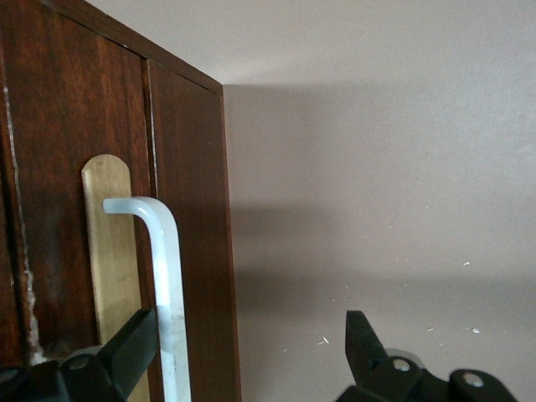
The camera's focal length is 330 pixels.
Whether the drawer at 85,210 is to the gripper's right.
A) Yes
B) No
B

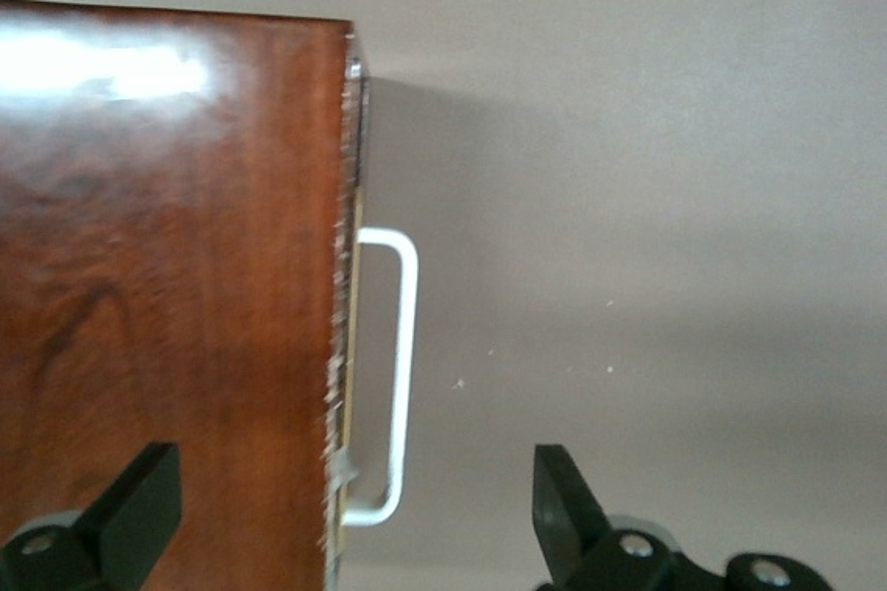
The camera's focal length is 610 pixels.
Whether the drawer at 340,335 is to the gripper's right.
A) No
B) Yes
A

